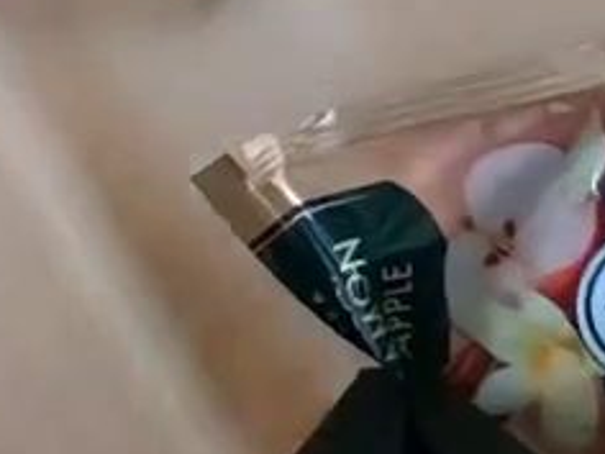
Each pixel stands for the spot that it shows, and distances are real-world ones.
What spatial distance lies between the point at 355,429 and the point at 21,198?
0.05 meters

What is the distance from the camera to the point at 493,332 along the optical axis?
0.10 m

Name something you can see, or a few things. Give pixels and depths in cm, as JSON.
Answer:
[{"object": "pale apple tea packet", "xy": [590, 319], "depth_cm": 9.2}]

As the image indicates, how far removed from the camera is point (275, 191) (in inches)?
3.95

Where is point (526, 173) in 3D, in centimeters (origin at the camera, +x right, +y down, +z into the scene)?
(2.5, -0.6, 9.4)

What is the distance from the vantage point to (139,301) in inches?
4.10

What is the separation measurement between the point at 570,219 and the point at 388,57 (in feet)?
0.09

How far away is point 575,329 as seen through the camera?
0.302 feet

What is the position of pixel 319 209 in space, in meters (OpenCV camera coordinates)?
(0.002, -0.002, 0.099)

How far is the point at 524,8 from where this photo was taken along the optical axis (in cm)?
9.8

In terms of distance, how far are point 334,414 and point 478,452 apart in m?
0.02

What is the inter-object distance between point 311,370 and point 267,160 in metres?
0.03

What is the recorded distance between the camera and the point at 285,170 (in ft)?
0.33

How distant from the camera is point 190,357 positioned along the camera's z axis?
0.10 meters

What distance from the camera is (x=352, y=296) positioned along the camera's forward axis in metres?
0.10
